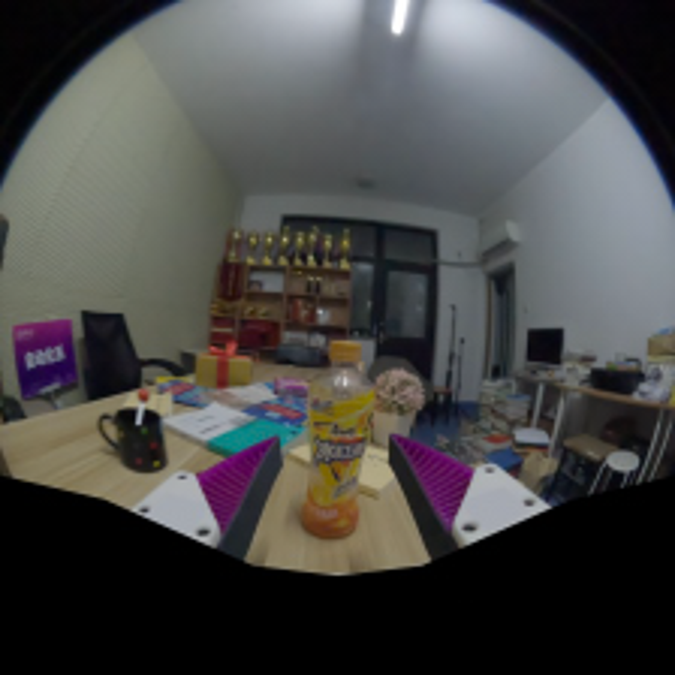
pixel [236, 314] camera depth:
3.32 meters
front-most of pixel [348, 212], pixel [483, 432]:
pixel [483, 432]
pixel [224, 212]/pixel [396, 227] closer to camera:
pixel [224, 212]
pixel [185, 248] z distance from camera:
2.35 meters
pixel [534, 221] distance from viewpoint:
2.17 meters
